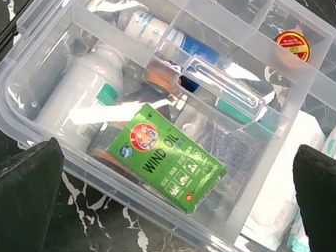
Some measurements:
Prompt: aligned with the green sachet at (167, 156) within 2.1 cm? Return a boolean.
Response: false

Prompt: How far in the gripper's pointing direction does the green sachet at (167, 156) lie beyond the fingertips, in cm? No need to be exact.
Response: 3 cm

